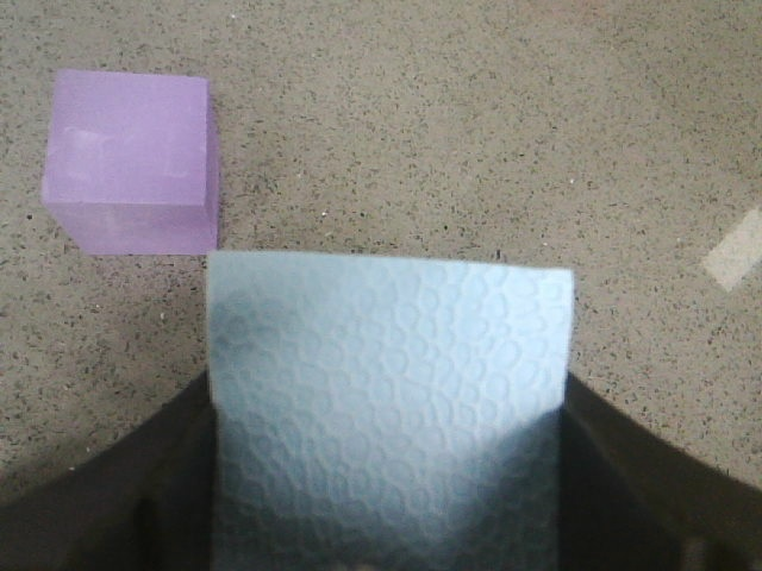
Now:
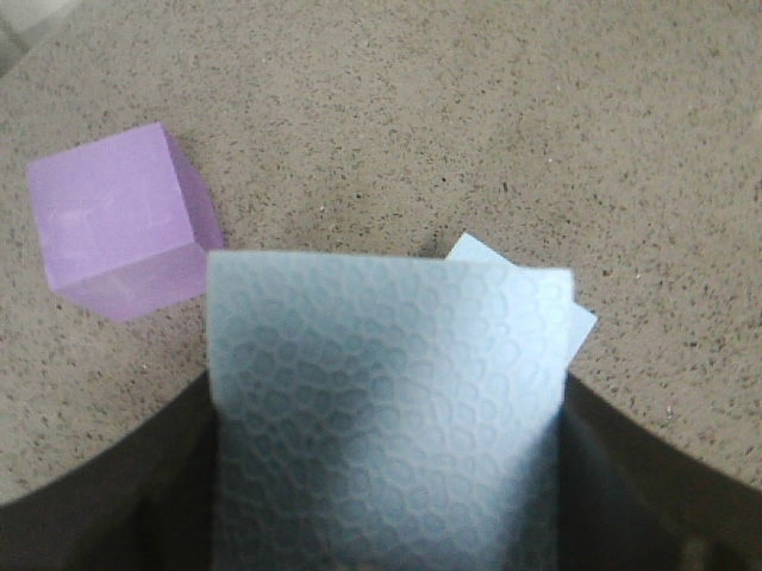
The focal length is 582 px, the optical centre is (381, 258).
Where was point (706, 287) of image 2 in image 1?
[645, 406]
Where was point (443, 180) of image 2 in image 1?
[445, 227]
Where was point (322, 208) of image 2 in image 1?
[324, 214]
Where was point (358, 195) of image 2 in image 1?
[362, 214]
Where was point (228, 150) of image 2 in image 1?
[251, 126]
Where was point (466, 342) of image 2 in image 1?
moved
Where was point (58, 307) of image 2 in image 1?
[29, 217]
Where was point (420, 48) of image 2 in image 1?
[461, 99]
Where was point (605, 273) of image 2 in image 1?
hidden
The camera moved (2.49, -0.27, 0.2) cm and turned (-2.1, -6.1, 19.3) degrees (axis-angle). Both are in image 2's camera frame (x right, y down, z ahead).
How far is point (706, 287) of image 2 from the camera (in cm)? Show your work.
Same point in image 1: (645, 406)
Lens distortion: small
With the camera's turn undone = (645, 406) rotated by (2.1, 6.1, -19.3) degrees = (754, 281)
Parallax in x = 754 - 706 = 48 px
Pixels from centre = 754 - 381 = 373 px
Depth = (focal length × move right - pixels from centre × move ahead) / parallax = (582 × 2.49 - 373 × 0.2) / 48 = (1449.18 - 74.6) / 48 = 1374.58 / 48 = 28.6 cm
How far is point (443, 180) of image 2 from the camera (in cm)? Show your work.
Same point in image 1: (445, 227)
Lens distortion: small
With the camera's turn undone = (445, 227) rotated by (2.1, 6.1, -19.3) degrees = (490, 175)
Parallax in x = 490 - 443 = 47 px
Pixels from centre = 490 - 381 = 109 px
Depth = (focal length × move right - pixels from centre × move ahead) / parallax = (582 × 2.49 - 109 × 0.2) / 47 = (1449.18 - 21.8) / 47 = 1427.38 / 47 = 30.4 cm
